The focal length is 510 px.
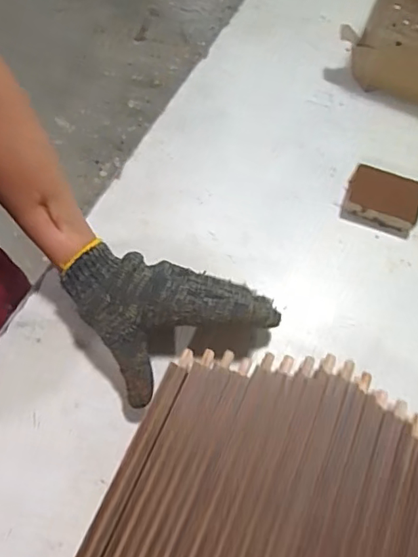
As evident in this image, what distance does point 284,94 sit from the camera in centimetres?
58.1

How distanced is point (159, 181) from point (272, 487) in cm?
31.1

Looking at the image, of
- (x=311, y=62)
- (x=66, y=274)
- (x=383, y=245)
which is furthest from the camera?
(x=311, y=62)

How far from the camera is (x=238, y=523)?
38.2cm

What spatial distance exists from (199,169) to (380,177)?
18.7 cm

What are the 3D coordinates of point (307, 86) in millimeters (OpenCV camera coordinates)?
(115, -227, 585)

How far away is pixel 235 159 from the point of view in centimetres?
55.4

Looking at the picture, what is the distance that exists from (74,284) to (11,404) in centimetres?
11.9

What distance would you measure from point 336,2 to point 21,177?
0.47 meters

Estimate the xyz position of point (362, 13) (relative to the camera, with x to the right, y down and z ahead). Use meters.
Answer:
(0.190, -0.330, 0.611)

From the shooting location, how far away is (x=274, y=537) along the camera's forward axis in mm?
380

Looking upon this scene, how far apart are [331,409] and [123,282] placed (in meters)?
0.19

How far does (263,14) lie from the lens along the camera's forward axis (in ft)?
2.06

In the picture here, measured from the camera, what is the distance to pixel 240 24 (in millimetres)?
619

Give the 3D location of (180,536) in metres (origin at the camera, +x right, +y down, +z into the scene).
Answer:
(-0.020, 0.176, 0.376)

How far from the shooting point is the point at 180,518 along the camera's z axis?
1.249 feet

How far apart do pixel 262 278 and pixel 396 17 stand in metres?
0.30

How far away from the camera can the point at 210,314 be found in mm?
421

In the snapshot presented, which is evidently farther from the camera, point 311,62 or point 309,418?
point 311,62

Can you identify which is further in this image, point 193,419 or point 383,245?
point 383,245

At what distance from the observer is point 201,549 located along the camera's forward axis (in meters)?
0.37

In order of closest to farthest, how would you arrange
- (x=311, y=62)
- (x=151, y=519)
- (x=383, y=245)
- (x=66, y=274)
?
(x=151, y=519), (x=66, y=274), (x=383, y=245), (x=311, y=62)
